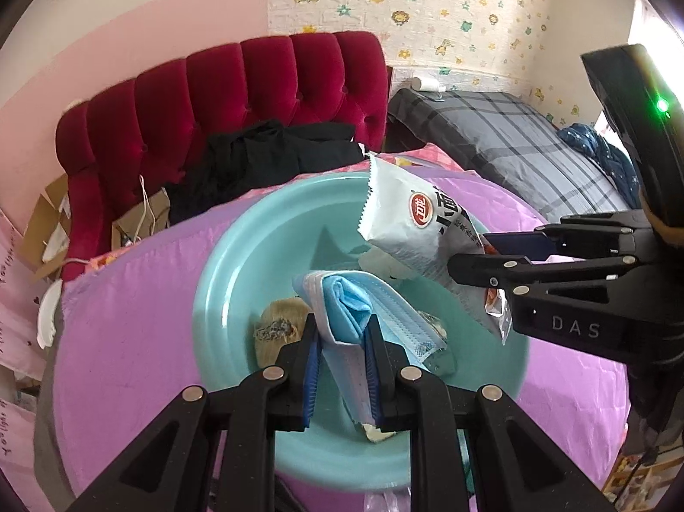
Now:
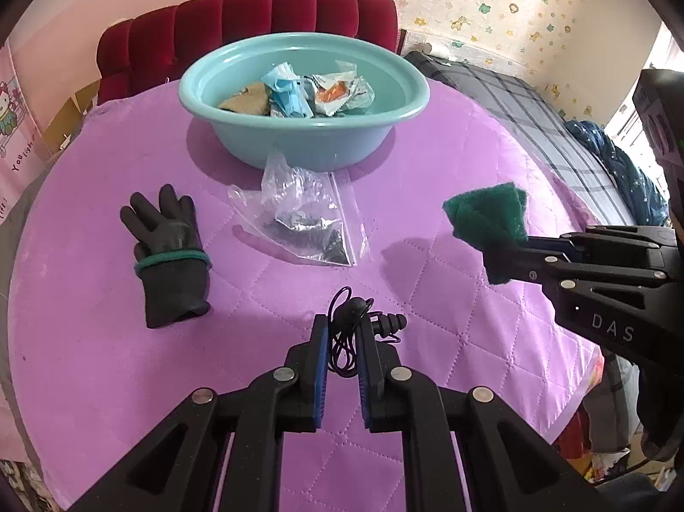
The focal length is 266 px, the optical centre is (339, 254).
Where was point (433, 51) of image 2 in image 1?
[423, 85]
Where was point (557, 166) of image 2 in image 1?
[565, 195]
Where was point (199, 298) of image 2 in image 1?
out of view
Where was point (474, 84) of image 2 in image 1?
[472, 118]
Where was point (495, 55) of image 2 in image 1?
[480, 73]
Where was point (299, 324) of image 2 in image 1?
out of view
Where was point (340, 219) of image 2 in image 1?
hidden
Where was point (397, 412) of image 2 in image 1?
on the gripper
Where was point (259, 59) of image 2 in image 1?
[278, 234]
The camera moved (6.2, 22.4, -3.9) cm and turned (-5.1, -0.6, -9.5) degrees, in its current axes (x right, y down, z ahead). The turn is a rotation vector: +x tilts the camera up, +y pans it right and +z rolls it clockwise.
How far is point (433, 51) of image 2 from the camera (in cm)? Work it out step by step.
Same point in image 1: (423, 85)
Lens distortion: too large to triangulate
Depth by eye ≈ 98.6 cm
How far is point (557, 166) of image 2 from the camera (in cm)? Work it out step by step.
Same point in image 1: (565, 195)
Lens distortion: too large to triangulate
Depth by eye ≈ 80.8 cm
